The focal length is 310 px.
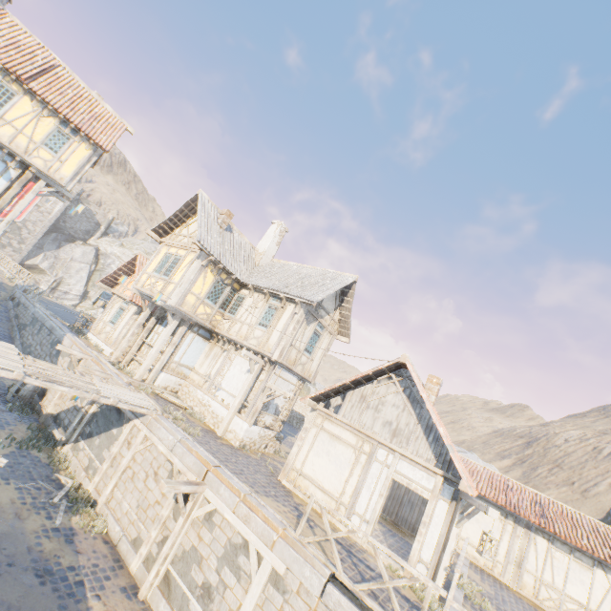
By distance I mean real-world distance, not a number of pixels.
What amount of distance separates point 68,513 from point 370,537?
370 inches

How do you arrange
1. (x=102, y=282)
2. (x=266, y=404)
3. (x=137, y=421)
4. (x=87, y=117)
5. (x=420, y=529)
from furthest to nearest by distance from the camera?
1. (x=102, y=282)
2. (x=87, y=117)
3. (x=266, y=404)
4. (x=137, y=421)
5. (x=420, y=529)

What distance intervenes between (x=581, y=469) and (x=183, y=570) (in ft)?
205

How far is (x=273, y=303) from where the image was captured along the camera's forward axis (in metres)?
15.5

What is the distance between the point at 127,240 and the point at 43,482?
5285 centimetres

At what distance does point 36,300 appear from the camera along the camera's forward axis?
21969mm

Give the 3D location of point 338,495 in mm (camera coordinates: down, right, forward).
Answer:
(6533, 1135, 10531)

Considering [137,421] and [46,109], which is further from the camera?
[46,109]

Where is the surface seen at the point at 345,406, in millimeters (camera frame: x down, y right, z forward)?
(3871, 1523, 11742)

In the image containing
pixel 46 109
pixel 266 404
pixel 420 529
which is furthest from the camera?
pixel 46 109

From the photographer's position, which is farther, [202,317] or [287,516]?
[202,317]

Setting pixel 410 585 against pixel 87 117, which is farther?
pixel 87 117

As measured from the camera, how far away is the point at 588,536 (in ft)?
45.7

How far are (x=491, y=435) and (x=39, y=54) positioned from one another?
10102 cm

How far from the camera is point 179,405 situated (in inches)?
573

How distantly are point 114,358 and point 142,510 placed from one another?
29.2 feet

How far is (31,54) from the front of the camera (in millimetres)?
15742

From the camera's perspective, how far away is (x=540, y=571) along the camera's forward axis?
541 inches

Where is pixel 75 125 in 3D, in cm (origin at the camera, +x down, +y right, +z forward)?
(-950, -1212, 1612)

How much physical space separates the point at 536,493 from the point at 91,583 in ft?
68.4

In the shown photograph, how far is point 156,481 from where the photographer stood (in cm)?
983

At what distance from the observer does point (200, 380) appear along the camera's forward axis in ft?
52.8

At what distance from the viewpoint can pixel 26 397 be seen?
1445cm
